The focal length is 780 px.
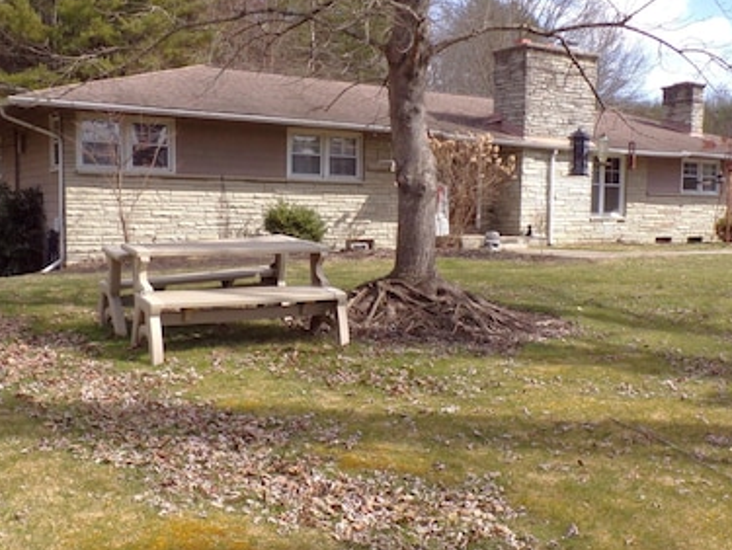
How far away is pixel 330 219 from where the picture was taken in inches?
660

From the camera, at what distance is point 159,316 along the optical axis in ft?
18.5

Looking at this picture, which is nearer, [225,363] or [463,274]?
[225,363]

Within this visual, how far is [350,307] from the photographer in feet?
23.3

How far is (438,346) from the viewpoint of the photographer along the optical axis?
640 cm

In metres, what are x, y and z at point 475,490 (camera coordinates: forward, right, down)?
(3.61, 0.51, 1.00)

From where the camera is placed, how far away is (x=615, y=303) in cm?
846

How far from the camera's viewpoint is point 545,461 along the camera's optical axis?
13.0 feet

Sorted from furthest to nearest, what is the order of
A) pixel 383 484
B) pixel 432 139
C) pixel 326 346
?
1. pixel 432 139
2. pixel 326 346
3. pixel 383 484

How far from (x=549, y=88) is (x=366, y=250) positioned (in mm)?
6868

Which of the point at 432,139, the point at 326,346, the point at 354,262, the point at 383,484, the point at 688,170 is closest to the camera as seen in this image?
the point at 383,484

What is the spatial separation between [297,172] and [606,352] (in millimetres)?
11225

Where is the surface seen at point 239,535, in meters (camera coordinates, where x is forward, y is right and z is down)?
(3.12, -0.50, 1.03)

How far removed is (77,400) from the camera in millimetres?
4762

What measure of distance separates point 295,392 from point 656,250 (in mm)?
13979

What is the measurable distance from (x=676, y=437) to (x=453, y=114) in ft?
54.0

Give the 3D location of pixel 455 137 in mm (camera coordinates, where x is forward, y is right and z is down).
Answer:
(16882, 1955, -2980)

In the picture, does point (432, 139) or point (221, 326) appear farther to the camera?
point (432, 139)

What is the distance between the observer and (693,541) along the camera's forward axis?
3.14 m

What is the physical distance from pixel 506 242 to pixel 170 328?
41.2 ft

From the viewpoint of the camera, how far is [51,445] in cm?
397

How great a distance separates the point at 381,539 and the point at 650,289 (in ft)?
23.6
